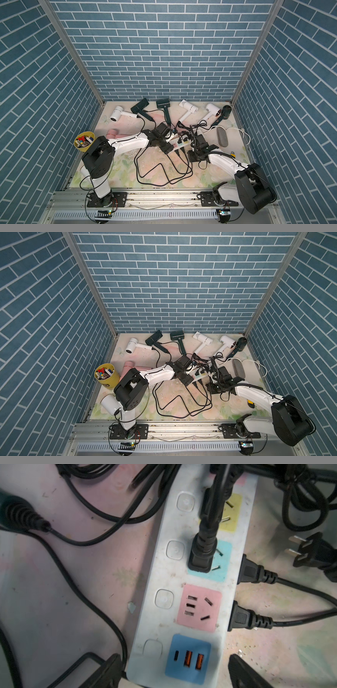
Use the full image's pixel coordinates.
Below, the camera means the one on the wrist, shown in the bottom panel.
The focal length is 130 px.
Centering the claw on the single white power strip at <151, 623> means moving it 0.020 metres to the left and 0.010 metres up.
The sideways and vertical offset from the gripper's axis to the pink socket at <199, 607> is 0.020 metres to the right and 0.021 metres up.
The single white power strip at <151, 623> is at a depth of 0.108 metres.
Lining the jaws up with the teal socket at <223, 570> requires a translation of 0.040 metres to the right and 0.047 metres up.
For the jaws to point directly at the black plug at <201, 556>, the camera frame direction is up.
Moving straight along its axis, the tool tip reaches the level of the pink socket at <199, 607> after 0.025 metres.
